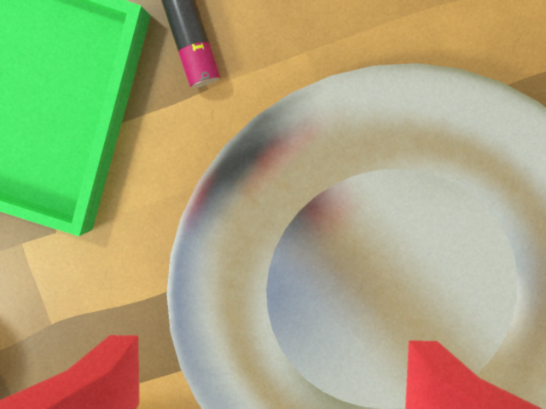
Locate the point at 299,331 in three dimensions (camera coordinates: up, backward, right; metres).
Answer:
(-0.063, -0.216, 0.013)

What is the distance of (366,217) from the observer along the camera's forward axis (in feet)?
0.678

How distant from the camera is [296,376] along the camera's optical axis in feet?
0.716

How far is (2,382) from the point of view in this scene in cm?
22.6

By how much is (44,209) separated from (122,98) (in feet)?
0.210

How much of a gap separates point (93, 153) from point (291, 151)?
0.087m

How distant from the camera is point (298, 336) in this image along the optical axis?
21.6cm

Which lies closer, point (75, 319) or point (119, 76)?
point (119, 76)

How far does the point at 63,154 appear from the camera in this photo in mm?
205

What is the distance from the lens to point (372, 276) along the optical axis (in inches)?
8.31

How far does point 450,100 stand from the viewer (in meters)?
0.189

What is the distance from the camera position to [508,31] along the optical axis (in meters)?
0.198

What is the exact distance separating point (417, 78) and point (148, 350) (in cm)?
18.2

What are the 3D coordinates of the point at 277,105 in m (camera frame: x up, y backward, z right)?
(0.043, -0.188, 0.002)

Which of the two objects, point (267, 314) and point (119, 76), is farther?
point (267, 314)

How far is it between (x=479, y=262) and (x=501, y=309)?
0.088 feet
